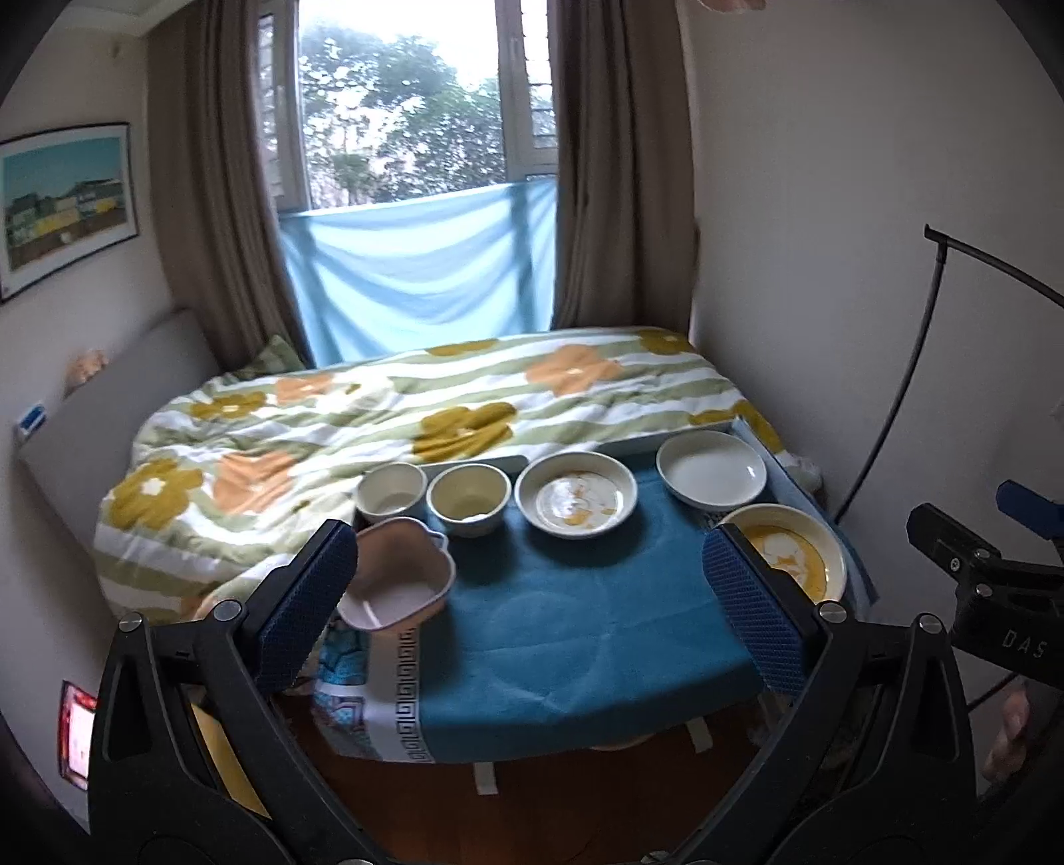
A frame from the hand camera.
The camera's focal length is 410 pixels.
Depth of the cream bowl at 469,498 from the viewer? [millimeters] Roughly 586 mm.
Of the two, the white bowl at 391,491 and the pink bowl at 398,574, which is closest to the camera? Looks like the pink bowl.
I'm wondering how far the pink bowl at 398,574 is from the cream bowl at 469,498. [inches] The distance is about 6.2 in.
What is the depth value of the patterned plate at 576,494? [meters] Somewhere near 0.600 m.
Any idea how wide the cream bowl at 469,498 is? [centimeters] About 11.5 cm, judging by the image.
